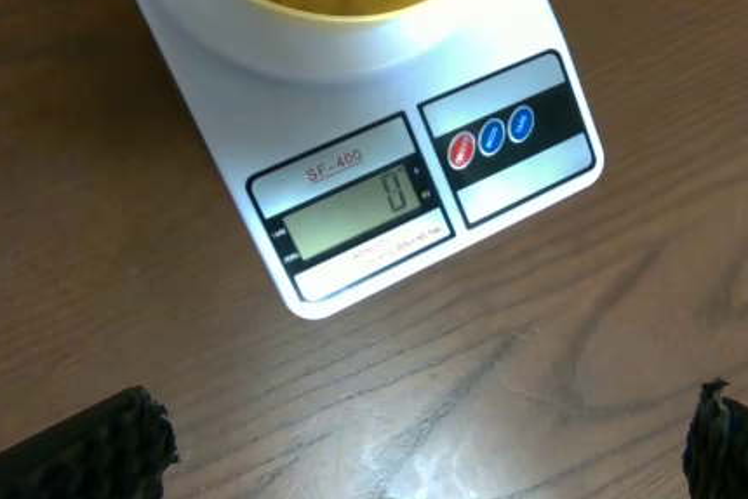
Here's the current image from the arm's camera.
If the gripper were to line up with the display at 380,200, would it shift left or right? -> Going by the photo, left.
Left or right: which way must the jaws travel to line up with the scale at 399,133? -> Confirmed: left.
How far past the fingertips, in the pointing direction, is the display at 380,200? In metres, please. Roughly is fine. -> Roughly 0.14 m.
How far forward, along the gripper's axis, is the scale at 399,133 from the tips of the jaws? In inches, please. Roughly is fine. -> Around 6 in to go.
